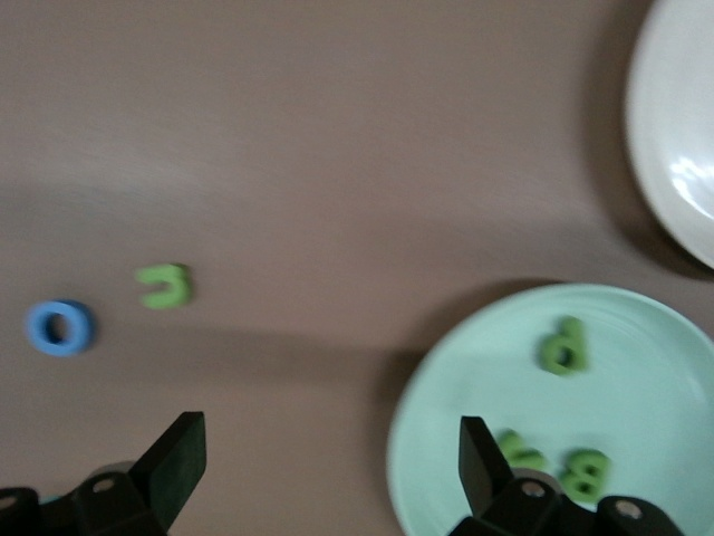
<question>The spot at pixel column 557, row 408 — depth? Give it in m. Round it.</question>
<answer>0.25</answer>
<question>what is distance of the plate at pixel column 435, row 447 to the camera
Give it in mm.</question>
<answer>255</answer>
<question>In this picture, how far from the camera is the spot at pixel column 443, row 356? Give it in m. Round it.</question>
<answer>0.25</answer>
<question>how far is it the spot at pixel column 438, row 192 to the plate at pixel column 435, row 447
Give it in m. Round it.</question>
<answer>0.15</answer>
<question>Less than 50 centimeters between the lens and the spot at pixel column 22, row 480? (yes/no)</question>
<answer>yes</answer>
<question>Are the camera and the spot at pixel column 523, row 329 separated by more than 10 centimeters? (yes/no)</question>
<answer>yes</answer>
